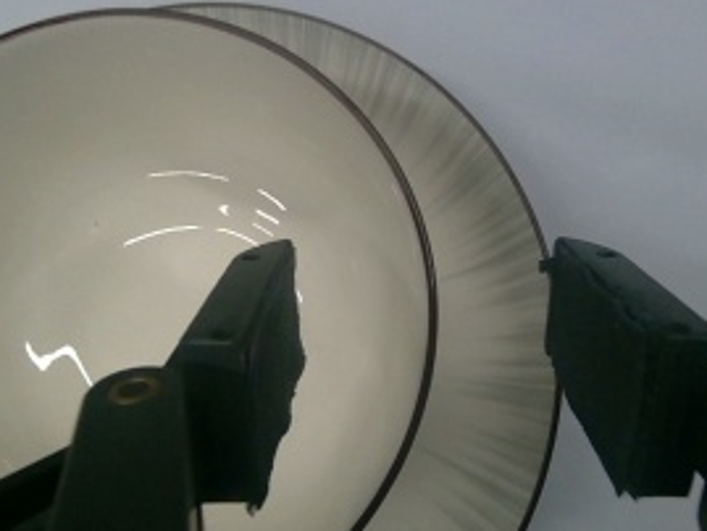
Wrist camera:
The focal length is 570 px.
> Range to the spot at (61, 429) in centimeters?
Approximately 17.1 centimeters
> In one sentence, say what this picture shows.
Two dark gripper jaws are held open over a glossy cream bowl that sits on a wider dish with a dark edge.
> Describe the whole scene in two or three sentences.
A shiny off-white bowl with a thin dark rim rests on a larger round dish that has soft grey streaks around its border. Both lie on a plain pale surface, with bright light reflections inside the bowl. Two dark gripper jaws reach in from the lower part of the view, one over the bowl and the other by the outer dish's edge.
> The white plate at (477, 327) closer than 7 centimeters to the lens? Answer yes or no.
No
> Checking: how far is the spot at (566, 1) from my camera right now in centimeters?
Approximately 18.3 centimeters
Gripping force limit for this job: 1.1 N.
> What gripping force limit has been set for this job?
The gripping force limit is 1.1 N.
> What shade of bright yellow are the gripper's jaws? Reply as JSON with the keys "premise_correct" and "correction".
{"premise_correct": false, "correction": "The gripper's jaws are not yellow; they are very dark, close to black."}
> How much distance lies between the white plate at (477, 327) and the white bowl at (82, 298), point to point in centimeters?
Approximately 11.7 centimeters
